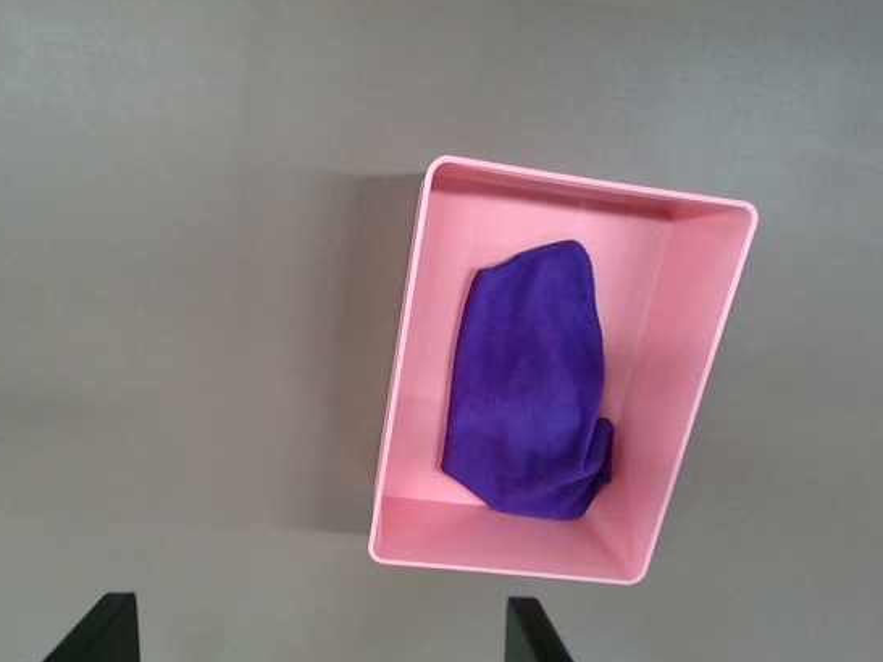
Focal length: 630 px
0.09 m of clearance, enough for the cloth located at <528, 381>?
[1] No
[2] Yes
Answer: 1
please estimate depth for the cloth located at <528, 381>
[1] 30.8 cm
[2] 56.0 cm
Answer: 2
